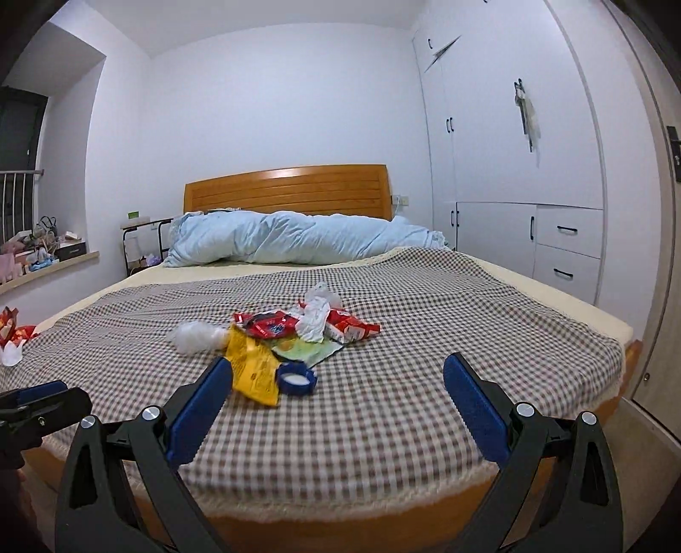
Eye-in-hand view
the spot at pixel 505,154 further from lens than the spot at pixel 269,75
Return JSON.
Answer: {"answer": false}
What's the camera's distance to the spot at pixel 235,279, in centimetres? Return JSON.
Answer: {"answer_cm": 90.8}
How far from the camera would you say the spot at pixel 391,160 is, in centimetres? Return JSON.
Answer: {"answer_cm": 211.1}
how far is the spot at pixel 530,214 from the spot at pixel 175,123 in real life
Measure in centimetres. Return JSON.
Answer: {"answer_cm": 288.8}
